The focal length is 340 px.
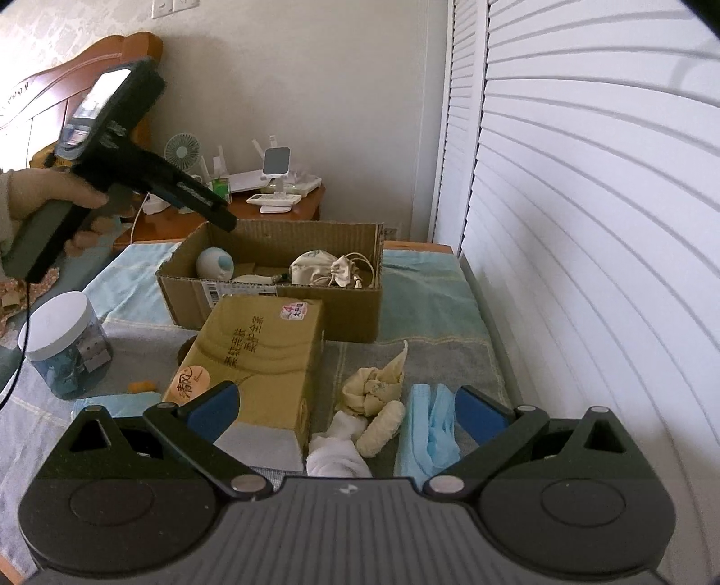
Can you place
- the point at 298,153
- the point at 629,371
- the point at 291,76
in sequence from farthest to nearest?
the point at 298,153, the point at 291,76, the point at 629,371

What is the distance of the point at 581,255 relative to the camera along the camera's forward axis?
204 millimetres

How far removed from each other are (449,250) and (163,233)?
63.0 cm

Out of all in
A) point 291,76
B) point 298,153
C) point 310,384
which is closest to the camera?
point 310,384

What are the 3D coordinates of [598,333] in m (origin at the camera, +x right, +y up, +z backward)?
(0.156, -0.024, -0.178)

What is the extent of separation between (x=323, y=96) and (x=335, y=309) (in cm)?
80.2

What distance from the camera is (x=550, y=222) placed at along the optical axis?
25.0 centimetres

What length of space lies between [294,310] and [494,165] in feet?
1.011

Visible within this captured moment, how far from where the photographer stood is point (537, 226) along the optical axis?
0.275 meters

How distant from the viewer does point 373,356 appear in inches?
12.13

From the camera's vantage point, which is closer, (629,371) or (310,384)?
(629,371)

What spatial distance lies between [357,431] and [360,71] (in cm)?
92.5

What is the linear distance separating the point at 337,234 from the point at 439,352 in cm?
18.7

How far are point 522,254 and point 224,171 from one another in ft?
2.514

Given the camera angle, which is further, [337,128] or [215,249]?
[337,128]

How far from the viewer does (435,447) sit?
176mm

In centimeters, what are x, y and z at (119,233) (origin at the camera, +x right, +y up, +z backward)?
(-66.1, 17.2, -74.4)

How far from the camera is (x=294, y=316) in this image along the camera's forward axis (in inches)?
10.32

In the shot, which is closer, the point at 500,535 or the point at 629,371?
the point at 500,535

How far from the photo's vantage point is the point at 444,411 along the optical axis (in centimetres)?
21.3

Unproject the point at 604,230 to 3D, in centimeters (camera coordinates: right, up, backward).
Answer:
(16.1, 4.3, -17.5)

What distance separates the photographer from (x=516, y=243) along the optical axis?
1.059 ft

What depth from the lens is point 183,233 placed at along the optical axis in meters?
0.676
